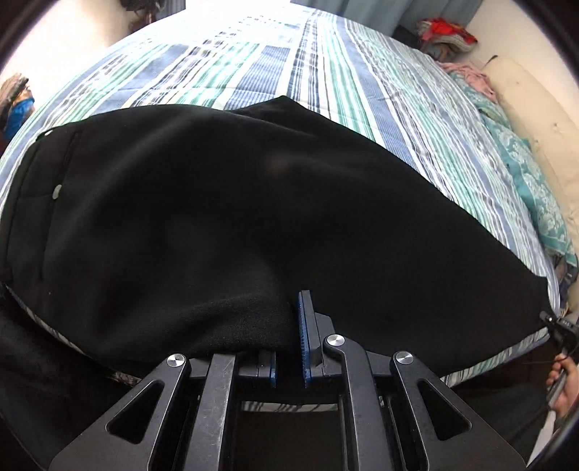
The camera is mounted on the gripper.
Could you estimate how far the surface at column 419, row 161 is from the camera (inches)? 11 inches
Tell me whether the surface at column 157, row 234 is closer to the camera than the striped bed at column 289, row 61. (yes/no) Yes
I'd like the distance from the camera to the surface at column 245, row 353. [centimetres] 7 centimetres
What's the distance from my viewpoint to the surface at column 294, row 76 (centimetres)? 29 centimetres
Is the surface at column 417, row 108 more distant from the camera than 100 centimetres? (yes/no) No
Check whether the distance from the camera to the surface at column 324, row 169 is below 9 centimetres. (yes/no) No
